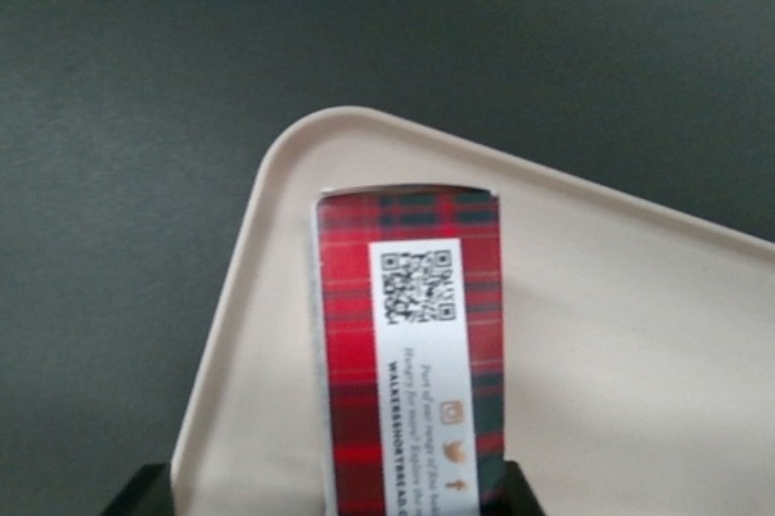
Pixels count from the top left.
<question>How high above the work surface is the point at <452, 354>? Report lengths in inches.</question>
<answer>about 4.2in</answer>
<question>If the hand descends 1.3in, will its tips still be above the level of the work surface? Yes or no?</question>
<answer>yes</answer>
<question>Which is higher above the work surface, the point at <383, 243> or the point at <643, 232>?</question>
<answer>the point at <383, 243></answer>
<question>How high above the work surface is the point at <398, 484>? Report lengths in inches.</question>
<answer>about 4.1in</answer>
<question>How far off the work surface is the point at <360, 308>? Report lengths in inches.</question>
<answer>about 4.2in</answer>
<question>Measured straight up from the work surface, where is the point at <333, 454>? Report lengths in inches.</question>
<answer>about 4.0in</answer>
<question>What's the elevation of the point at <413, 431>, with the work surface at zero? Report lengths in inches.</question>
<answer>about 4.1in</answer>
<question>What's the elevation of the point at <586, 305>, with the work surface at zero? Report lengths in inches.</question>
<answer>about 0.0in</answer>
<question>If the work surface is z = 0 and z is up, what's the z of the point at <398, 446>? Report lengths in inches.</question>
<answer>about 4.1in</answer>
